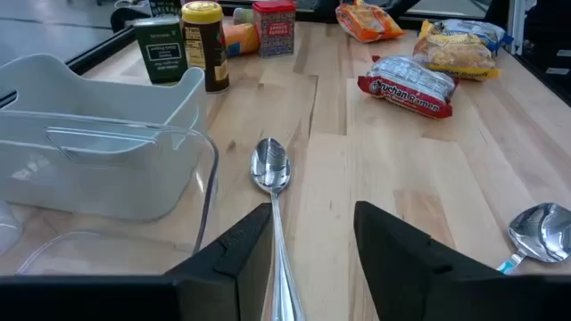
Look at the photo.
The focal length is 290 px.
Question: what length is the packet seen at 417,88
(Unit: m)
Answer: Roughly 0.105 metres.

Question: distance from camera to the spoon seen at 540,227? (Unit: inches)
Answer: Its depth is about 9.0 inches.

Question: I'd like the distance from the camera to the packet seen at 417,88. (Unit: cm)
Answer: The camera is 36.5 centimetres from the packet seen at 417,88.

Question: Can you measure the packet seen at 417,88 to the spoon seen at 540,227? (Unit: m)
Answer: My estimate is 0.203 metres.

